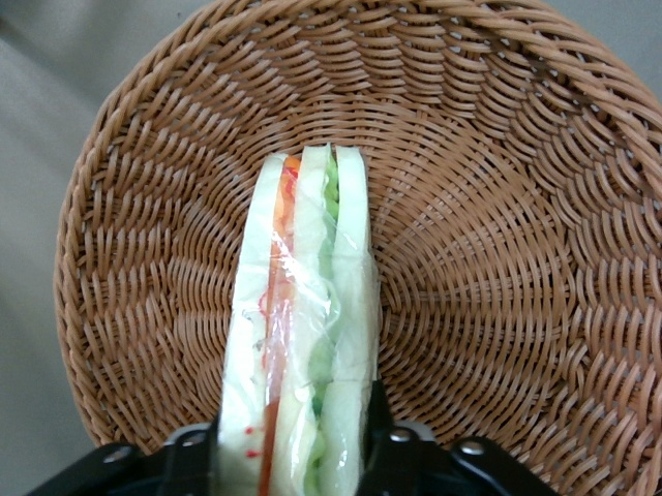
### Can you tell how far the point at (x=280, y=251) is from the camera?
14.4 cm

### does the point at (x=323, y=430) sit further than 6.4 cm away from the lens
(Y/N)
Y

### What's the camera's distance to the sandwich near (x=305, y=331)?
12.9 cm

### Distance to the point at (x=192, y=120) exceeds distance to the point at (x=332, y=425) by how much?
8.2 cm

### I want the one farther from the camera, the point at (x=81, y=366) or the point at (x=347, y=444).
the point at (x=81, y=366)

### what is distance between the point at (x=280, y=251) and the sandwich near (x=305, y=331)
3.1 cm

